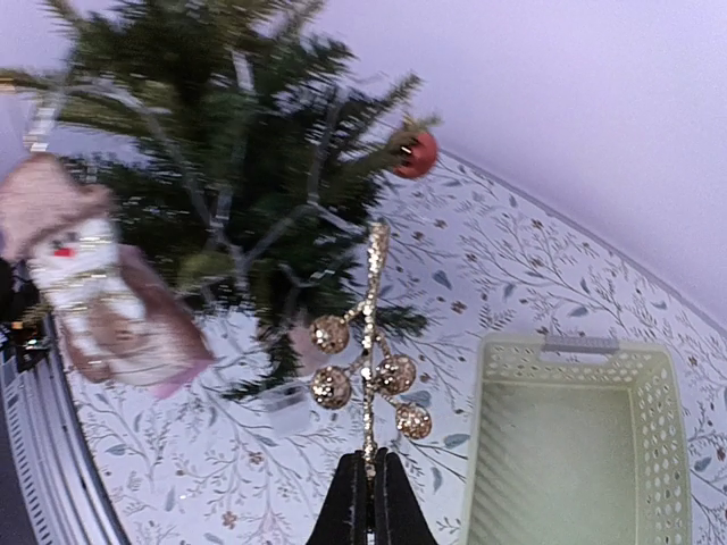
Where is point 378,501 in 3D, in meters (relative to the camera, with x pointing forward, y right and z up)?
(0.070, 0.003, -0.048)

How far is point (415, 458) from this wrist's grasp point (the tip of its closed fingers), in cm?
29.2

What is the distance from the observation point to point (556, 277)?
468mm

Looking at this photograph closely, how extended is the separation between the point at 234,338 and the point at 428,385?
0.781ft

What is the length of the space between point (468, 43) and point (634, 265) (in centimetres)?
40.7

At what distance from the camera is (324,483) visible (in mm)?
340

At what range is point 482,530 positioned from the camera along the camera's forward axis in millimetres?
293

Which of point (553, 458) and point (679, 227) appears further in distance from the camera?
point (679, 227)

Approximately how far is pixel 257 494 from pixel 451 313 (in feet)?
0.973

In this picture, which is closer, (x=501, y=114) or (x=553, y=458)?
(x=553, y=458)

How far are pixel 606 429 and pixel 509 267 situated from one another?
240mm

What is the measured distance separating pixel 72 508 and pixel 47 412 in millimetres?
151

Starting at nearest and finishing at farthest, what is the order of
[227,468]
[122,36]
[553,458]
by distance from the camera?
[122,36], [553,458], [227,468]

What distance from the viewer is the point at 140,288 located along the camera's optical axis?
0.135m

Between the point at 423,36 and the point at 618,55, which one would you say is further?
the point at 423,36

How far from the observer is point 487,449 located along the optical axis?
13.56 inches

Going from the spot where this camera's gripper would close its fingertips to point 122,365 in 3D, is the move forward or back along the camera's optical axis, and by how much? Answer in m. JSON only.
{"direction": "forward", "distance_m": 0.052}

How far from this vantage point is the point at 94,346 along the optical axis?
13.5 centimetres

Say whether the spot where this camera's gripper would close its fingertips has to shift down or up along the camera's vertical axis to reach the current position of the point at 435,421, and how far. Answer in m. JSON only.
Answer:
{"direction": "down", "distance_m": 0.102}

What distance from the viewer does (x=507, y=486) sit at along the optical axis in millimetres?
317

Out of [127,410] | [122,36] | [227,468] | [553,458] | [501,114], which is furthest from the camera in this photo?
[501,114]

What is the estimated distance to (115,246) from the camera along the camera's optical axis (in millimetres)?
128

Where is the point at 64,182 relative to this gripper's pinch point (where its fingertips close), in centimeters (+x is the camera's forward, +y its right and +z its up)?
(1.5, -11.0, 8.4)

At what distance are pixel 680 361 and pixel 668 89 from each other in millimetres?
331

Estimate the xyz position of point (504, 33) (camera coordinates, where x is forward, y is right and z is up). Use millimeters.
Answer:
(444, 193, 329)

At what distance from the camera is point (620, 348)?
0.310 m

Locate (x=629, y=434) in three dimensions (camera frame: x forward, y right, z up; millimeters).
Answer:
(325, 285, -177)
